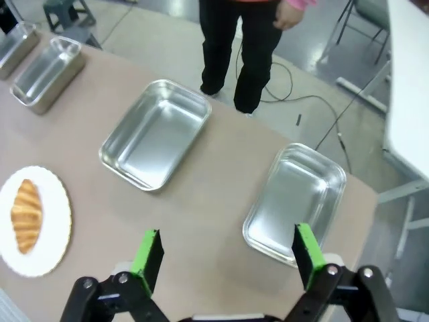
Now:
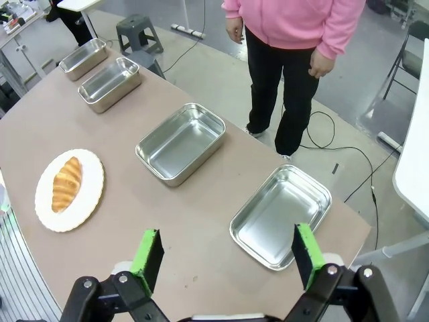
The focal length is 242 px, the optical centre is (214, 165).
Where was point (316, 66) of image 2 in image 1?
[284, 18]
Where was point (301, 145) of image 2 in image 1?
[261, 100]
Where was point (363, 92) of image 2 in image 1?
[315, 38]
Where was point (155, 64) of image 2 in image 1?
[91, 37]
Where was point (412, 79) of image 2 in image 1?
[363, 23]
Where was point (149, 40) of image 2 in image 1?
[79, 14]
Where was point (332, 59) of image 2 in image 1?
[302, 10]
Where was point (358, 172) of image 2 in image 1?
[322, 120]
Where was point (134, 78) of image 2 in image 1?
[76, 61]
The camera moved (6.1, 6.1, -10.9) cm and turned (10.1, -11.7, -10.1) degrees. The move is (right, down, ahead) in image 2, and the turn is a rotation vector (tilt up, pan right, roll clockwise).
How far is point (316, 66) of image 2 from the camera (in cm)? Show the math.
Same point in image 1: (284, 18)
Lens distortion: too large to triangulate
Estimated depth ≈ 76.1 cm
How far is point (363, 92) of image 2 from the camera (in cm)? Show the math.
Same point in image 1: (315, 38)
Lens distortion: too large to triangulate
Estimated depth ≈ 180.7 cm
